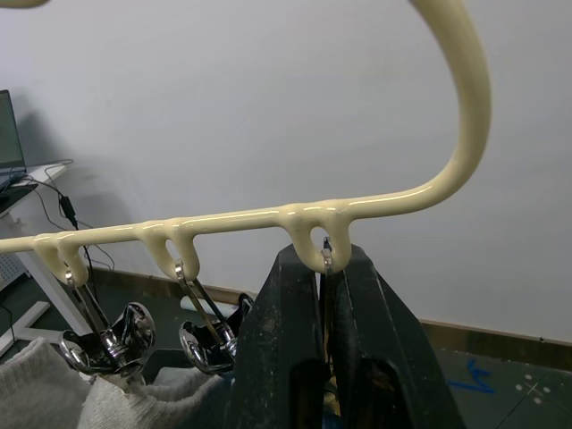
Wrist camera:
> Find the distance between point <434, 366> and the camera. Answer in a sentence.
Along the camera's viewing axis, point <434, 366> is 6.0 cm out.
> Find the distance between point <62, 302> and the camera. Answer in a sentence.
Along the camera's viewing axis, point <62, 302> is 109.1 cm out.
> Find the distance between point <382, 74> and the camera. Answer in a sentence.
Along the camera's viewing axis, point <382, 74> is 64.6 cm out.
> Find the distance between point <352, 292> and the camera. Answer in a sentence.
Along the camera's viewing axis, point <352, 292> is 7.1 cm out.
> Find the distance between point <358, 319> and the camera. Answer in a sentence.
Along the camera's viewing axis, point <358, 319> is 6.5 cm out.
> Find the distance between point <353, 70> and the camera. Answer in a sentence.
Along the camera's viewing axis, point <353, 70> is 65.8 cm out.
